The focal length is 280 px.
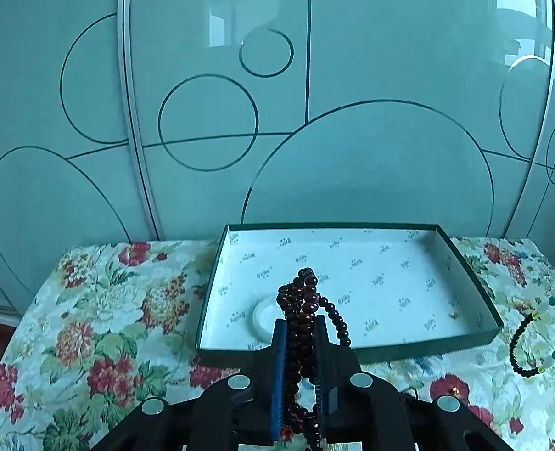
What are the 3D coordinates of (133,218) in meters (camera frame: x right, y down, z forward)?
(-0.261, -0.018, 0.465)

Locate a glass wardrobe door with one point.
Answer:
(297,110)

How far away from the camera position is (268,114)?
378 mm

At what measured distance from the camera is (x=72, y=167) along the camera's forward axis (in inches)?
15.86

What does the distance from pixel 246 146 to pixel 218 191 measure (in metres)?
0.088

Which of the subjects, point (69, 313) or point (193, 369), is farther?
point (69, 313)

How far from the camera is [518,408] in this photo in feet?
0.536

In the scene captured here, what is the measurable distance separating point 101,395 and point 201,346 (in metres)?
0.131

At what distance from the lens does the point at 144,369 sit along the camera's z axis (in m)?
0.244

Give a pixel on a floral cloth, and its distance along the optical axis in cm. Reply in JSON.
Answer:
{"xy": [104, 340], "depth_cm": 27.0}

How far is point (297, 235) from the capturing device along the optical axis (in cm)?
41.3

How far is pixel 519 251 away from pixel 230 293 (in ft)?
1.729

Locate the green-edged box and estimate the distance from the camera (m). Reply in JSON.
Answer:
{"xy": [472, 290], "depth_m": 0.295}

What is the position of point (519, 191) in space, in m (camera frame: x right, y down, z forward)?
(0.501, -0.089, 0.427)

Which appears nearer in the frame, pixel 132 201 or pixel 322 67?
pixel 322 67

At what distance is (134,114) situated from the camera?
0.363 metres

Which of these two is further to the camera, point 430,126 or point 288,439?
point 430,126

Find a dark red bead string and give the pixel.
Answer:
[304, 312]

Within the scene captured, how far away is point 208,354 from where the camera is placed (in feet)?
0.773

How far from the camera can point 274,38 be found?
0.319 meters

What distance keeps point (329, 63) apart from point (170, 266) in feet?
1.188
